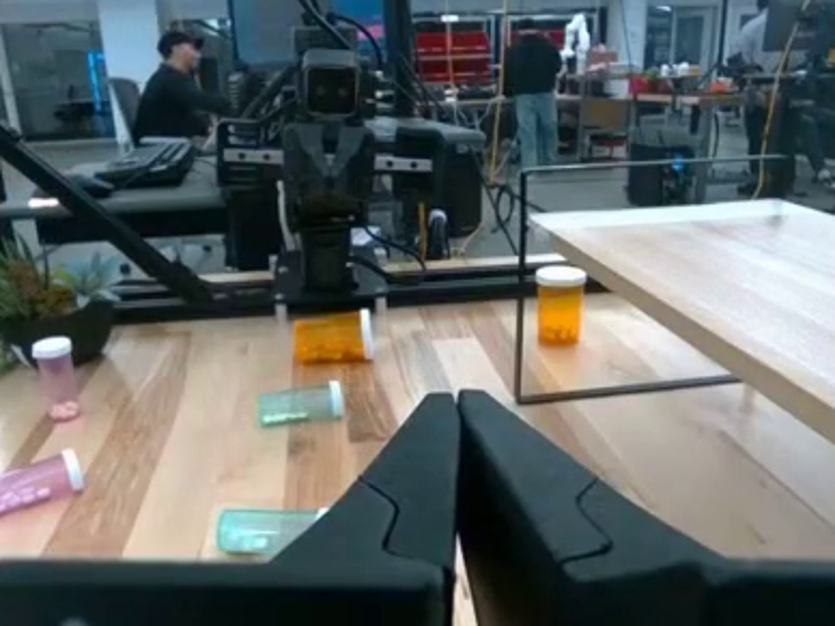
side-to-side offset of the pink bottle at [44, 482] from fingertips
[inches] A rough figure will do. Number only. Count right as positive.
-9
